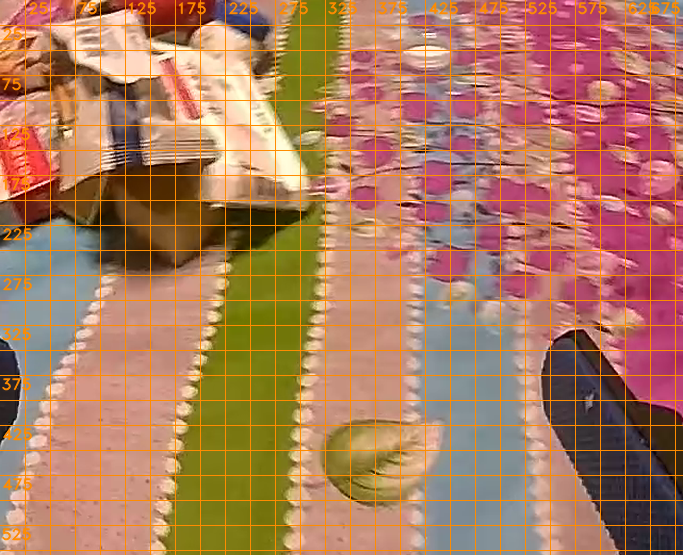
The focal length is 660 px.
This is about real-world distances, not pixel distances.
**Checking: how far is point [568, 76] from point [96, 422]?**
approx. 362 millimetres

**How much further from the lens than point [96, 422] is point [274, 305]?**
approx. 43 millimetres

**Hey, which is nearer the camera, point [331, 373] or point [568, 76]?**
point [331, 373]

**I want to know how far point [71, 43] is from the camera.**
approx. 287 millimetres

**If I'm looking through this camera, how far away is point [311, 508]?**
approx. 239 millimetres

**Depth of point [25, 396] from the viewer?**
approx. 266 millimetres

